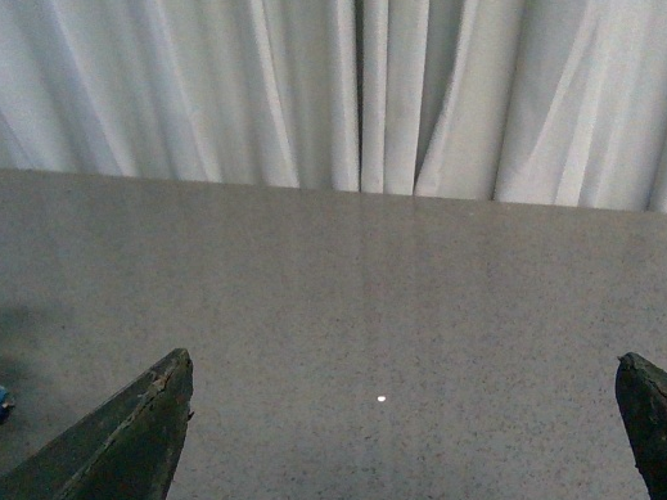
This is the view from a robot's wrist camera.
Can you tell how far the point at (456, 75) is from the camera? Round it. 55 centimeters
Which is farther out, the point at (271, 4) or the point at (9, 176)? The point at (9, 176)
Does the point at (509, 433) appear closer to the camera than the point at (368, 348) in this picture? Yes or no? Yes
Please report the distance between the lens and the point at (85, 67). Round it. 70 centimeters
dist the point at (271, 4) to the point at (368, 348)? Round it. 41 centimeters
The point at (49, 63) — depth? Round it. 74 centimeters
